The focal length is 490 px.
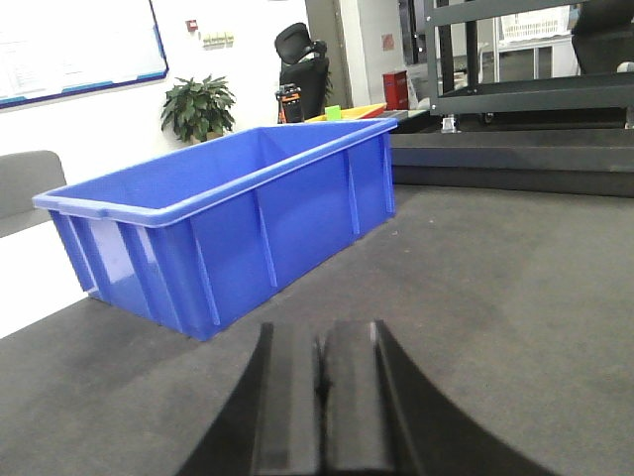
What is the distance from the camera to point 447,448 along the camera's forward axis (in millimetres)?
71

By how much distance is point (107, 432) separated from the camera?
0.467 m

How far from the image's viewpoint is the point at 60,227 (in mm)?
714

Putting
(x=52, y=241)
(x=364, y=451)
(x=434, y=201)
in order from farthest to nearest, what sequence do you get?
(x=52, y=241)
(x=434, y=201)
(x=364, y=451)

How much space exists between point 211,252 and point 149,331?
0.499ft

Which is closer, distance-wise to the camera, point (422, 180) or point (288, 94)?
point (422, 180)

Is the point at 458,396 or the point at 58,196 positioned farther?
the point at 58,196

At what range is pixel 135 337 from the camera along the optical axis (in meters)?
0.624

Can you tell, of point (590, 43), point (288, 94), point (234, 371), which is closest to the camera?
point (234, 371)

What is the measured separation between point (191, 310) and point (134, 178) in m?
0.351

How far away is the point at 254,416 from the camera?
0.265 feet

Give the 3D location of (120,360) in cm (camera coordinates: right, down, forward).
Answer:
(-23.3, 16.6, 58.1)

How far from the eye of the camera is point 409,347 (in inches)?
19.98

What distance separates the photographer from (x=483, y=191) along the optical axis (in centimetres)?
90.4

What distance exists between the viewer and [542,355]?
46.0 centimetres

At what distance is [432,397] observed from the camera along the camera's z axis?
8.5cm

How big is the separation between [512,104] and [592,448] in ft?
4.300

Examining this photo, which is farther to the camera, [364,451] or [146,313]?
[146,313]

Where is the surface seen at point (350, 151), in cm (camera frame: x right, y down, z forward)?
(5.2, -10.7, 74.5)

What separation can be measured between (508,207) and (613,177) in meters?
0.160

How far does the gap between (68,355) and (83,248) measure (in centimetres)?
14.8

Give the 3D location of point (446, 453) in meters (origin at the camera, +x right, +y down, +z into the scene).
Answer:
(0.019, 0.033, 0.070)

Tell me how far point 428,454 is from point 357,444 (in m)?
0.012
